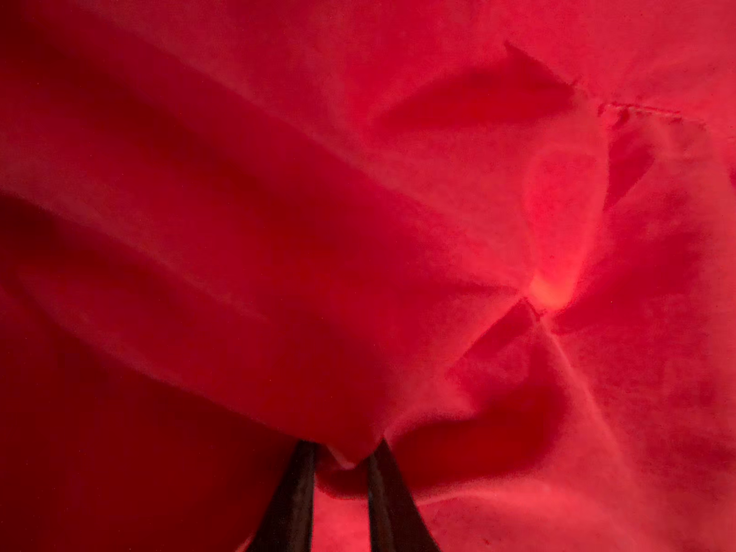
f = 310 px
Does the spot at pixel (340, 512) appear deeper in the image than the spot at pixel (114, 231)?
Yes
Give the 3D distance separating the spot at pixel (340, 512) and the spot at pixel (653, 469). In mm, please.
About 105 mm
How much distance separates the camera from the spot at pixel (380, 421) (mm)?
About 97 mm
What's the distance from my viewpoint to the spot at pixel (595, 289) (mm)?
About 106 mm
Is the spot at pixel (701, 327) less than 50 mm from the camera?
No
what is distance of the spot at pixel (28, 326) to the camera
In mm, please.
About 70 mm
